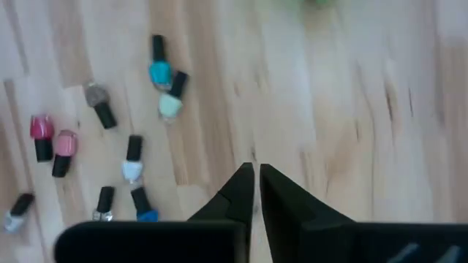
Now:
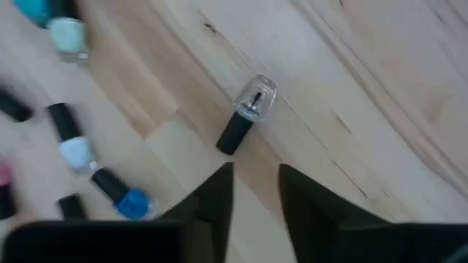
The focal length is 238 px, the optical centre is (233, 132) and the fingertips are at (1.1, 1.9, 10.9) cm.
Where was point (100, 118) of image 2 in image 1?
[157, 158]
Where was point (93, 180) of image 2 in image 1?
[131, 194]
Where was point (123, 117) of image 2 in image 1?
[171, 164]
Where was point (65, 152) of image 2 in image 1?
[125, 167]
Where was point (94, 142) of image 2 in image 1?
[144, 170]
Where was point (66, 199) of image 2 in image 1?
[108, 188]
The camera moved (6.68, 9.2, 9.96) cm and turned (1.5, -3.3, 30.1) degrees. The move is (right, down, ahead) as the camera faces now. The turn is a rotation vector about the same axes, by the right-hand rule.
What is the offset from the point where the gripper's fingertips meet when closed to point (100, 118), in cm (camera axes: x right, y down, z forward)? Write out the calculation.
In image 1: (157, 158)
Lens distortion: small
With the camera's turn undone = (157, 158) rotated by (-1.5, 3.3, -30.1) degrees = (195, 194)
Parallax in x = 195 - 100 = 95 px
Pixels from centre = 195 - 233 = -38 px
Depth = (focal length * move right - pixels from centre * move ahead) / parallax = (238 * 6.68 - (-38) * 9.96) / 95 = (1589.84 - (-378.48)) / 95 = 1968.32 / 95 = 20.7 cm
Right of the camera = (x - centre x) * depth / focal length = (100 - 233) * 20.7 / 238 = -11.6 cm
Down from the camera = (y - centre y) * depth / focal length = (118 - 132) * 20.7 / 238 = -1.2 cm
Offset = (right, down, depth) - fingertips = (-11.6, -1.2, 20.7) - (1.1, 1.9, 10.9) = (-12.7, -3.1, 9.8) cm
If I closed now, would that point be between the fingertips? no
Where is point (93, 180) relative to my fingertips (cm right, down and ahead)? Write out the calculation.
In image 1: (131, 194)
Lens distortion: small
With the camera's turn undone = (131, 194) rotated by (-1.5, 3.3, -30.1) degrees = (191, 238)
Parallax in x = 191 - 93 = 98 px
Pixels from centre = 191 - 233 = -42 px
Depth = (focal length * move right - pixels from centre * move ahead) / parallax = (238 * 6.68 - (-42) * 9.96) / 98 = (1589.84 - (-418.32)) / 98 = 2008.16 / 98 = 20.5 cm
Right of the camera ~ -12.2 cm
Down from the camera ~ 4.2 cm
Offset = (right, down, depth) - fingertips = (-12.2, 4.2, 20.5) - (1.1, 1.9, 10.9) = (-13.3, 2.3, 9.6) cm
If I closed now, would that point be between the fingertips? no
